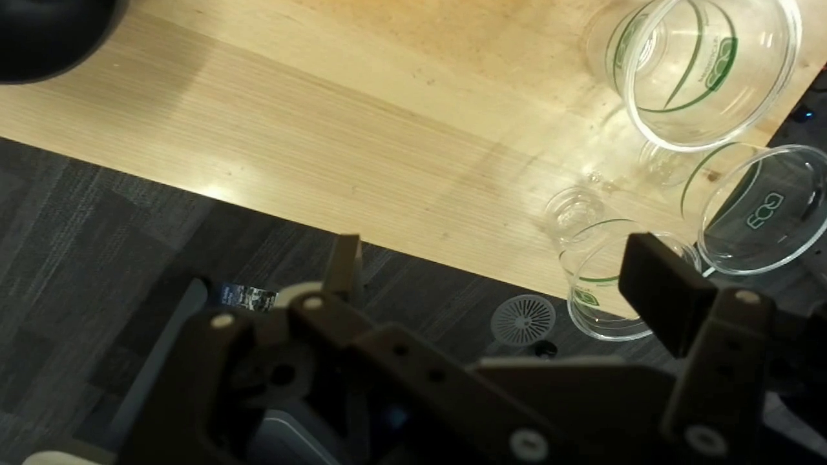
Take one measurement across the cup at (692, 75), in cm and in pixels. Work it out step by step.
True size ≈ 13.0 cm
Endpoints: (596, 75), (790, 75)
Apparent size = 790 - 596 = 194 px
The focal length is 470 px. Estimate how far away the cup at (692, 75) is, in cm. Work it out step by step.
Distance from the camera = focal length × true size / apparent size = 470 × 13.0 / 194 = 31.5 cm
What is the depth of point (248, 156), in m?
0.377
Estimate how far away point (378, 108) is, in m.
0.367
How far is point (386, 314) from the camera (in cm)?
158.2
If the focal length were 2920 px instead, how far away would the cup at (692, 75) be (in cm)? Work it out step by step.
Distance from the camera = focal length × true size / apparent size = 2920 × 13.0 / 194 = 195.7 cm
